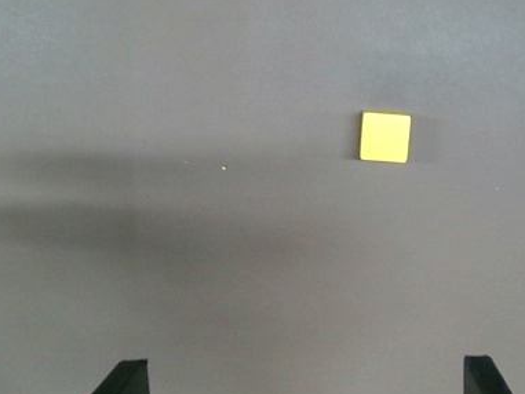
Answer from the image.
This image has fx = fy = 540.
<question>Work out how far the block is from the camera's viewpoint. Report lengths in cm. Round it. Leave out the unit.</question>
<answer>56</answer>
<question>Does the direction the gripper faces take it within 3.6 centimeters of the block?</question>
<answer>no</answer>
